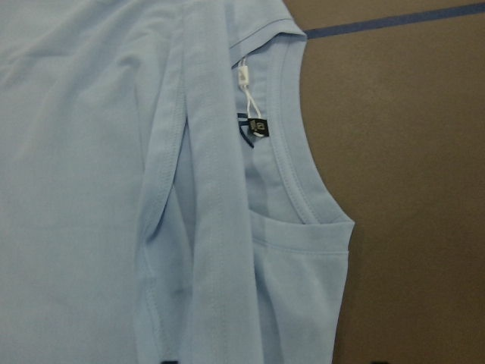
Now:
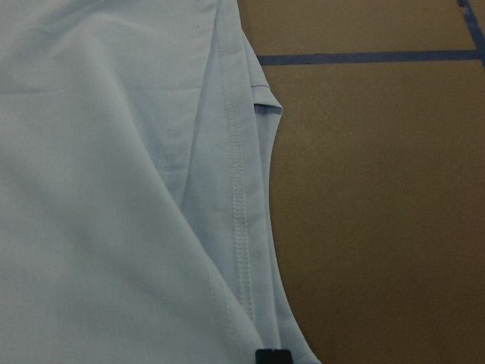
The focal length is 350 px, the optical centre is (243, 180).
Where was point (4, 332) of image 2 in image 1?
[145, 276]
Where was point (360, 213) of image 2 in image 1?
[451, 159]
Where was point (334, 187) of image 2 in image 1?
[423, 138]
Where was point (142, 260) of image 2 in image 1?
[252, 213]
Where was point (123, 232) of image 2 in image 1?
[232, 191]
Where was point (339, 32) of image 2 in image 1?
out of view
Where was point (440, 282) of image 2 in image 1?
out of view
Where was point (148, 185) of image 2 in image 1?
[247, 150]
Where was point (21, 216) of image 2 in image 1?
[145, 184]
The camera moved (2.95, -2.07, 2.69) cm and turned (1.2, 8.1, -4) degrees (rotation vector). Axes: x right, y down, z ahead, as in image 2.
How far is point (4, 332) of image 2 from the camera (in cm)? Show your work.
Match in image 1: (145, 276)
Lens distortion: small
With the camera's turn undone = (145, 276) rotated by (-1.2, -8.1, 4) degrees = (81, 280)
Shift in x = 81 - 4 = 77 px
Pixels from centre = 81 - 243 = -162 px
Depth = (focal length · move right - pixels from centre · move ahead) / shift = (350 · 2.95 - (-162) · 2.69) / 77 = (1032.5 - (-435.78)) / 77 = 1468.28 / 77 = 19.1 cm
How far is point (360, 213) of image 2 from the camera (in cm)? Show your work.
Match in image 1: (451, 159)
Lens distortion: small
With the camera's turn undone = (451, 159) rotated by (-1.2, -8.1, 4) degrees = (389, 179)
Shift in y = 179 - 213 = -34 px
Pixels from centre = 179 - 180 = -1 px
Depth = (focal length · move down - pixels from centre · move ahead) / shift = (350 · (-2.07) - (-1) · 2.69) / (-34) = (-724.5 - (-2.69)) / (-34) = -721.81 / (-34) = 21.2 cm
